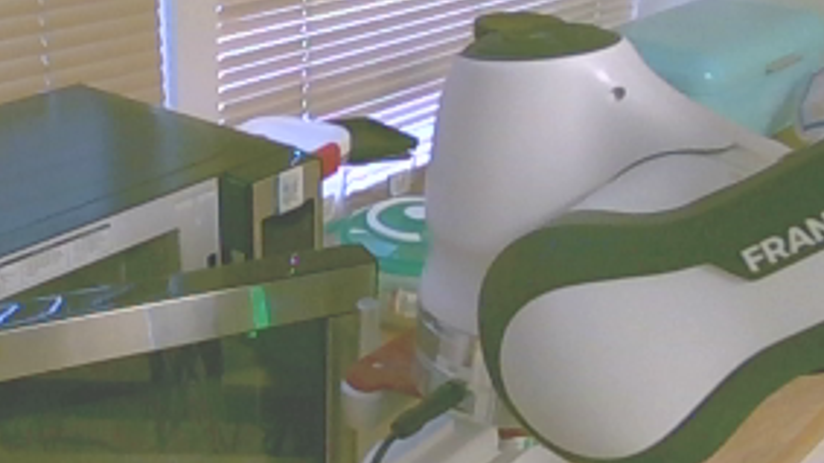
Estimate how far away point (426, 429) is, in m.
0.53
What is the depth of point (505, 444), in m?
0.56
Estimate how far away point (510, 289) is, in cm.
41.7
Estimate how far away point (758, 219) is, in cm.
35.8
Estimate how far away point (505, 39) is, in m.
0.51
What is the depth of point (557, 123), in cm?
47.5
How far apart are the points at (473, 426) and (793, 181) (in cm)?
22.7
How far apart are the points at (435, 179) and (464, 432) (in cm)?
11.9
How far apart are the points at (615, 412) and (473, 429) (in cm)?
15.6
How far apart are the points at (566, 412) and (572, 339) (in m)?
0.03
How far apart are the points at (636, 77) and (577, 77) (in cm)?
2.6
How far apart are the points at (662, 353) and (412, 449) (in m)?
0.17
